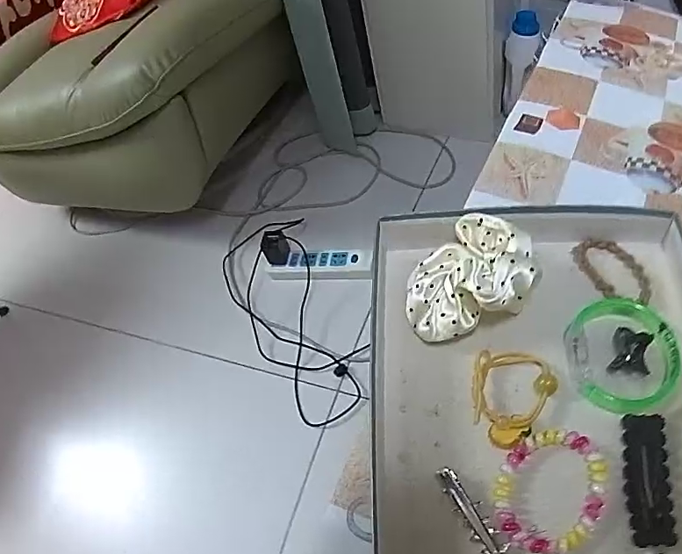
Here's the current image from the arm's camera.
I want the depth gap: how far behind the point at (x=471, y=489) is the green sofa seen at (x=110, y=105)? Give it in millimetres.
591 millimeters

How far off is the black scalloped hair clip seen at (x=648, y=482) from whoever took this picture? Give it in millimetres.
254 millimeters

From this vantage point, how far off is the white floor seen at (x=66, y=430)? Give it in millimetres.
1082 millimeters

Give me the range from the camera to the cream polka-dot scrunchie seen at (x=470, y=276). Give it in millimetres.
301 millimeters

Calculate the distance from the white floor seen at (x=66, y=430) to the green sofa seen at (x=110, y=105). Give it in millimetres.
685 millimeters

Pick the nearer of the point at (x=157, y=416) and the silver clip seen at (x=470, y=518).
the silver clip seen at (x=470, y=518)

